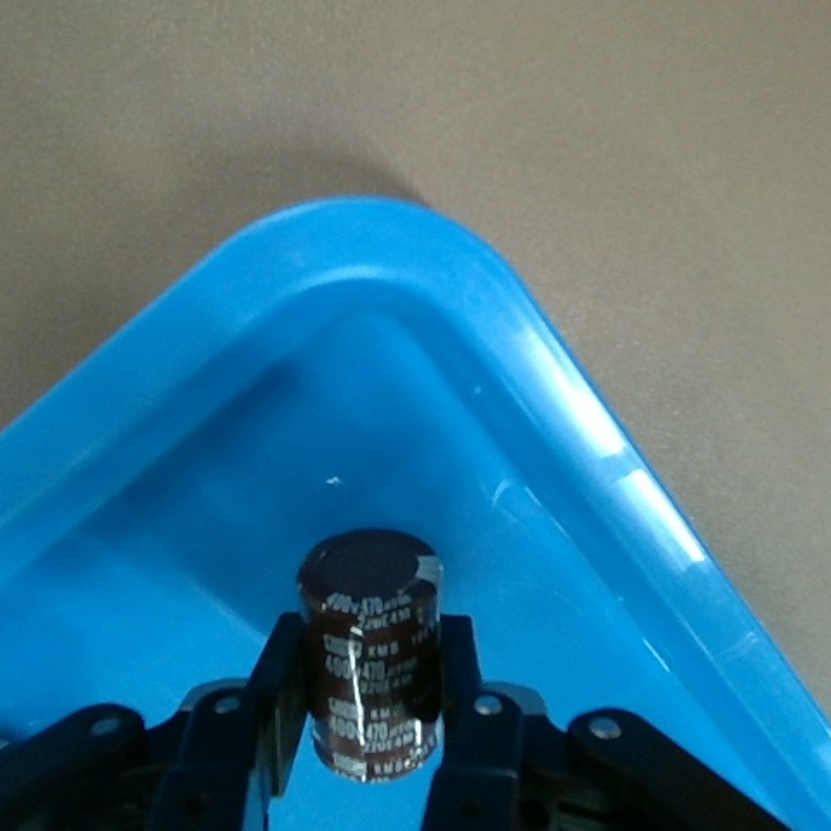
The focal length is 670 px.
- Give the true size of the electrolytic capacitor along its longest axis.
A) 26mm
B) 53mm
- B
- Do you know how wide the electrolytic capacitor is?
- 27mm.
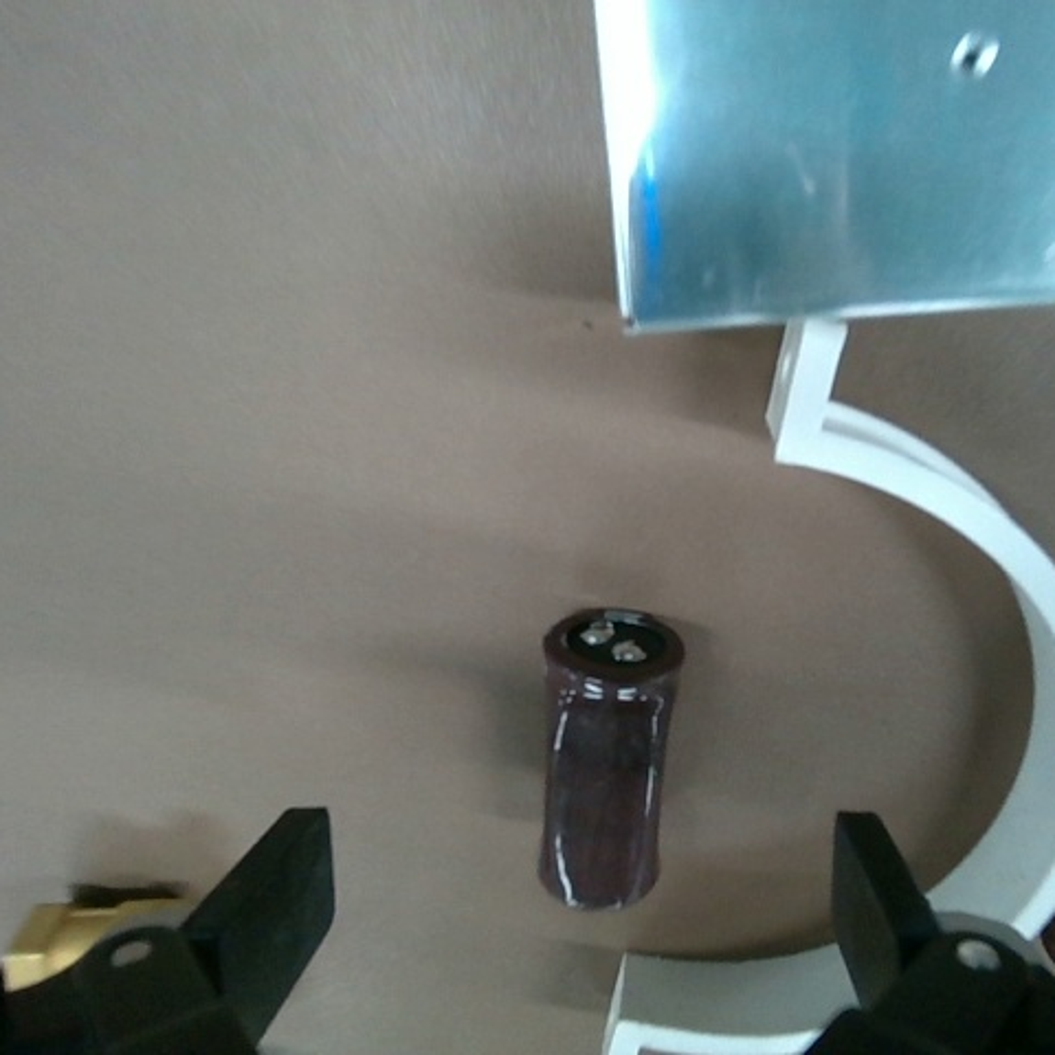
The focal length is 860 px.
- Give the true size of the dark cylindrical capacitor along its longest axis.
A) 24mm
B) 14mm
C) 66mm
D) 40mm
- C
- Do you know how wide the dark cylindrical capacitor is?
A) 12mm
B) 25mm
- B
